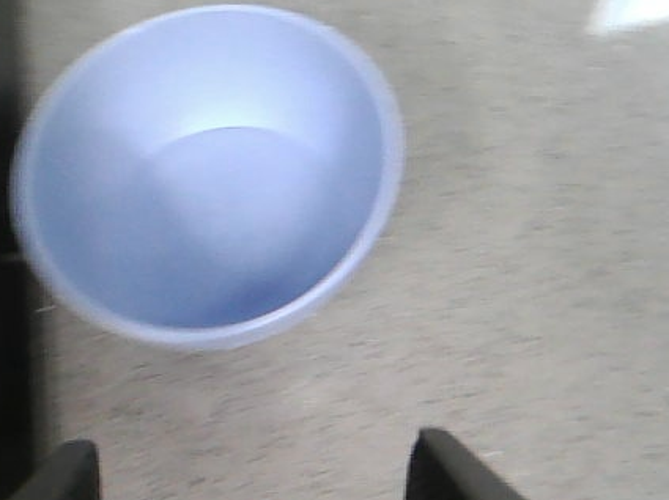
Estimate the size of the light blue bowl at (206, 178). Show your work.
True size ≈ 15.3 cm
Edges: (14, 177), (399, 177)
Size in pixels = 399 − 14 = 385 px
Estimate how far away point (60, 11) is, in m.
0.438
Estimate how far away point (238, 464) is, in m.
0.326
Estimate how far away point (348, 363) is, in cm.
33.9
